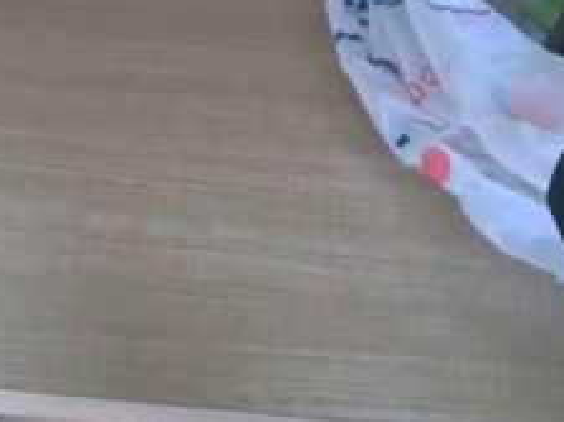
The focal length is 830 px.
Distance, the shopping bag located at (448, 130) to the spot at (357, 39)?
7.1 cm
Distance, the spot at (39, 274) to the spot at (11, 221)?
3.0 cm
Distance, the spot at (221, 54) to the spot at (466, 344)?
18.5 cm
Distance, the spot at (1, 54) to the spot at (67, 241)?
11.6 cm
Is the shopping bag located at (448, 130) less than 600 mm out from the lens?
yes
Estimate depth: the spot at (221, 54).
43.2 cm
